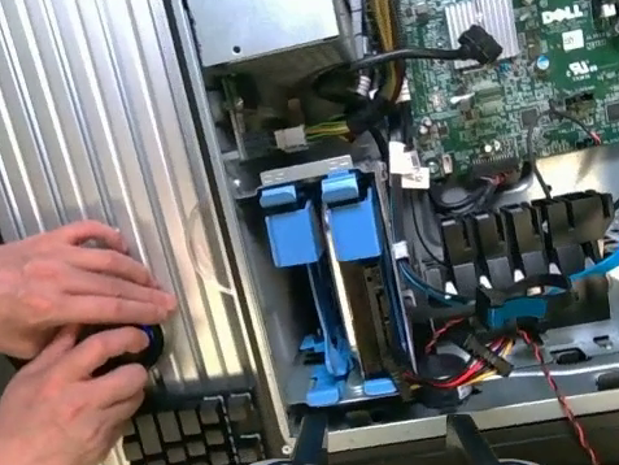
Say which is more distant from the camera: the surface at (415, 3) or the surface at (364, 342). The surface at (415, 3)
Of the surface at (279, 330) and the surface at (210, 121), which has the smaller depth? The surface at (210, 121)
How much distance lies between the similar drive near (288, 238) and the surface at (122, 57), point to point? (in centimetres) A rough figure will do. 25cm
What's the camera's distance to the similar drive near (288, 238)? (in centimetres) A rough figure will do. 25cm
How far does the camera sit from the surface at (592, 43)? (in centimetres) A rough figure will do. 33cm
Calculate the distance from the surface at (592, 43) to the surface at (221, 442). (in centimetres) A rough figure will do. 41cm
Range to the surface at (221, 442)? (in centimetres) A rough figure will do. 42cm
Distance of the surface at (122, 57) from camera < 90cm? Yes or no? Yes
